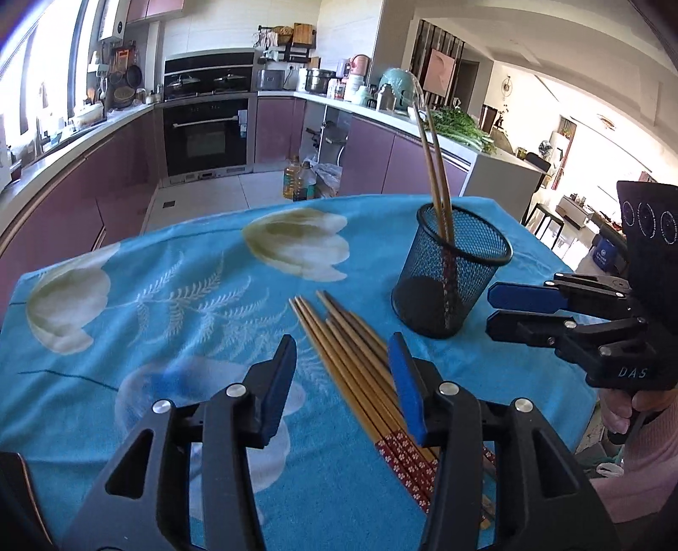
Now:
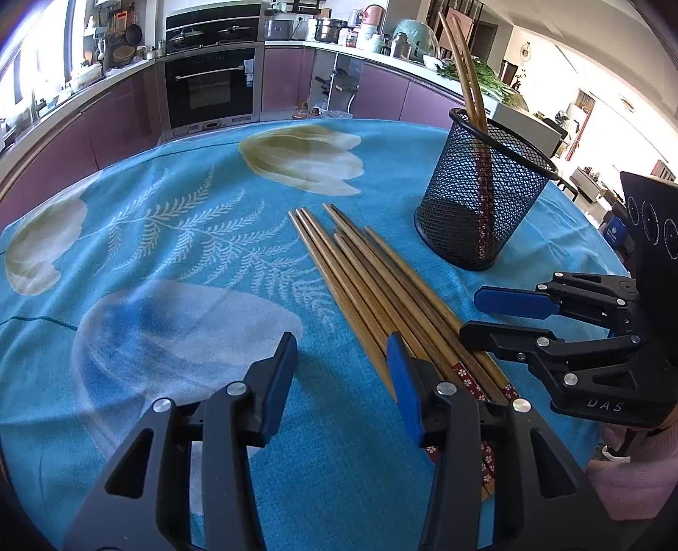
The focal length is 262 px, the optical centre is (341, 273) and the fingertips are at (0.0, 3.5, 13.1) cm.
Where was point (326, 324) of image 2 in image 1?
[321, 390]
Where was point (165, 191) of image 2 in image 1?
[184, 276]
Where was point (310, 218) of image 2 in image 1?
[306, 305]
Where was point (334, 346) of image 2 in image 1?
[328, 406]
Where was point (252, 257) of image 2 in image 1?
[263, 339]
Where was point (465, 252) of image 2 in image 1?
[432, 325]
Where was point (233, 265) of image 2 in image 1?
[248, 346]
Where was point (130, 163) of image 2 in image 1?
[146, 241]
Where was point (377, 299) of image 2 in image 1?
[360, 372]
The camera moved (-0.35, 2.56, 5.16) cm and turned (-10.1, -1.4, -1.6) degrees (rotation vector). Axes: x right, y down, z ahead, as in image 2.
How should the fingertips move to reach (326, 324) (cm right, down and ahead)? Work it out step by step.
Same point in image 1: (321, 390)
Lens distortion: too large to triangulate
Estimated depth ≈ 13.8 cm
Right of the camera = (x - centre x) * depth / focal length = (326 - 341) * 13.8 / 262 = -0.8 cm
Down from the camera = (y - centre y) * depth / focal length = (324 - 273) * 13.8 / 262 = 2.7 cm
Offset = (right, down, depth) - fingertips = (-0.8, 2.7, 13.8) - (0.0, 3.5, 13.1) = (-0.8, -0.8, 0.7) cm
Is that point where the fingertips would close? maybe
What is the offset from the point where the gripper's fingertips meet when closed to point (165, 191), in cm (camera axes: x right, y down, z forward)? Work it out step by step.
Same point in image 1: (184, 276)
Lens distortion: too large to triangulate
Estimated depth ≈ 17.1 cm
Right of the camera ≈ -14.4 cm
Down from the camera ≈ -6.7 cm
Offset = (right, down, depth) - fingertips = (-14.4, -6.7, 17.1) - (0.0, 3.5, 13.1) = (-14.4, -10.2, 4.0) cm
Is that point where the fingertips would close? no
